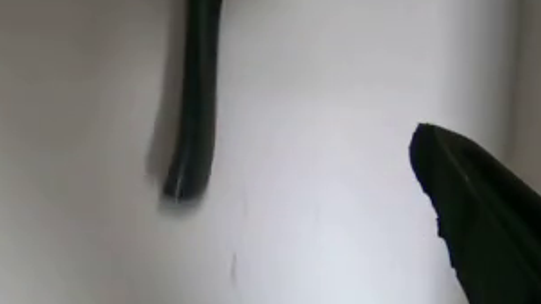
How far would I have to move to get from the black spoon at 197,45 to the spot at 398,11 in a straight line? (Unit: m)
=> around 0.073m
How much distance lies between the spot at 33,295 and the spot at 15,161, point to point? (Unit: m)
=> around 0.056m
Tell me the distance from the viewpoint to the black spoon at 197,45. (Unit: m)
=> around 0.199m
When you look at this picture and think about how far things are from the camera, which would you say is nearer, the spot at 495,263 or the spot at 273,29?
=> the spot at 495,263
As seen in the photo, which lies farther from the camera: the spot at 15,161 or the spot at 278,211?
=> the spot at 278,211
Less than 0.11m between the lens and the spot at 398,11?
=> no
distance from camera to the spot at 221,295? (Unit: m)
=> around 0.237m
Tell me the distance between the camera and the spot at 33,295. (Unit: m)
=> around 0.217m
